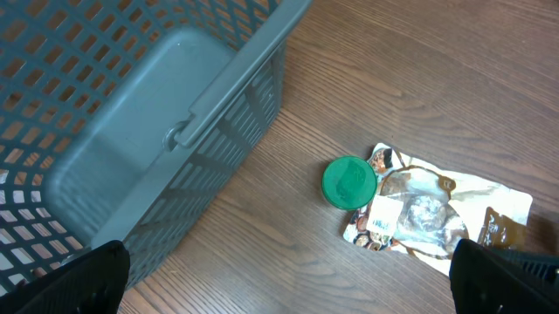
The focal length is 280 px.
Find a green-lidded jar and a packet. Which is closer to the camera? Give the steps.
Green-lidded jar: at (350, 177), depth ~ 34.4 cm
Packet: at (435, 206), depth ~ 40.7 cm
Depths: 34.4 < 40.7
Answer: green-lidded jar
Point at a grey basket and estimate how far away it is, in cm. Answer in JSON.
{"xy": [141, 79], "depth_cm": 44.5}
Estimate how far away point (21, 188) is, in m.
0.37
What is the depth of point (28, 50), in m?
0.31
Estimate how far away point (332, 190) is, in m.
0.34
